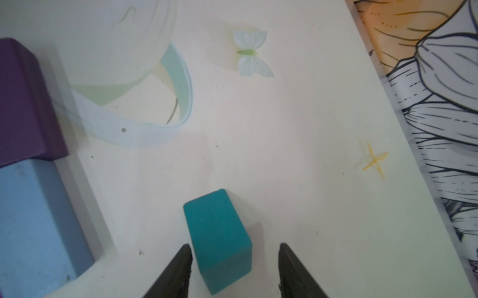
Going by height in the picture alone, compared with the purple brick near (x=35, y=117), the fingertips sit lower.
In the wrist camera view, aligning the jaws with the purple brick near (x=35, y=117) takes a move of 4.0 in to the left and 2.6 in up.
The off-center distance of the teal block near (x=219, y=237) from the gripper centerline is 0.3 in to the left.
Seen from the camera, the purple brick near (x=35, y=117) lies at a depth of 3.4 in.
